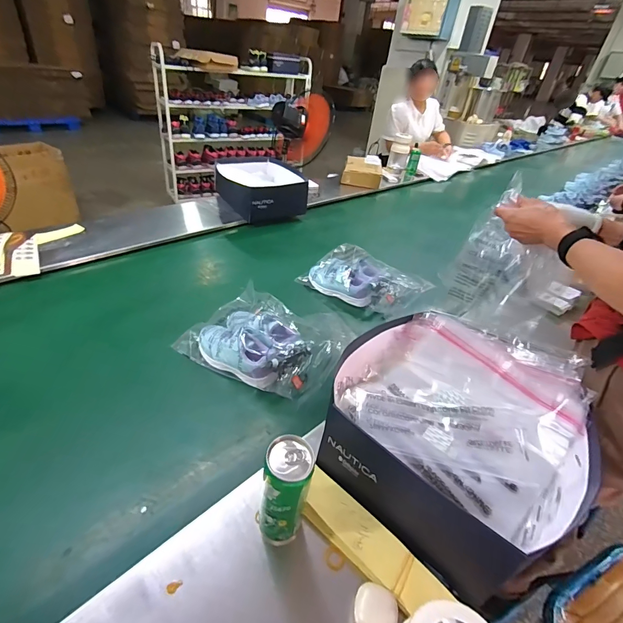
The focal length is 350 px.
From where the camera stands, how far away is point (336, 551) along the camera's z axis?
465 millimetres

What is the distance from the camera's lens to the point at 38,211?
2.084m

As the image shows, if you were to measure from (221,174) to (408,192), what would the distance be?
41.99 inches

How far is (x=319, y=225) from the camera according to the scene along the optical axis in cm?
128.2

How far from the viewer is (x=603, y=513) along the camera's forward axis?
1195 millimetres

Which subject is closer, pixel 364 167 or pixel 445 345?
pixel 445 345

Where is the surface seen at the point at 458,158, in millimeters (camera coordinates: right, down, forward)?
(875, -931, 2075)

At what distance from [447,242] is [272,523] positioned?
106.5cm

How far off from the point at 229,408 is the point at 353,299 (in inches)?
17.33

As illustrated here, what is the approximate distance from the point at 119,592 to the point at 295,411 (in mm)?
337

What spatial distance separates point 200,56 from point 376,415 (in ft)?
8.049

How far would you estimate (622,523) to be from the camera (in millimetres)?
1155

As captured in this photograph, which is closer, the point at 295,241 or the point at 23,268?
the point at 23,268

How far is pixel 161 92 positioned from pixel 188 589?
8.684 feet

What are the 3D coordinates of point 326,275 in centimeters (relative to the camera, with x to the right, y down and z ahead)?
(3.8, -10.2, 93.8)

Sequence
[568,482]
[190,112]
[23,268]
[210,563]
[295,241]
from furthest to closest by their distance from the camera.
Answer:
[190,112], [295,241], [23,268], [568,482], [210,563]

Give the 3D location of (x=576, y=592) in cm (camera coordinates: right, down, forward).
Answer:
(44.2, 46.6, 64.8)

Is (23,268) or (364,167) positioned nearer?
(23,268)

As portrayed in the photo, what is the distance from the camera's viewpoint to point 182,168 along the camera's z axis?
2.461 m

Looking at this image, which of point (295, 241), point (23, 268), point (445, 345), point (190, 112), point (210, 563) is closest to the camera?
point (210, 563)

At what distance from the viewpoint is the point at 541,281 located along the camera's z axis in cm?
98.5

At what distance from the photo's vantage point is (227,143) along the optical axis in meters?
2.488

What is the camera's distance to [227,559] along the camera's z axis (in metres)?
0.447
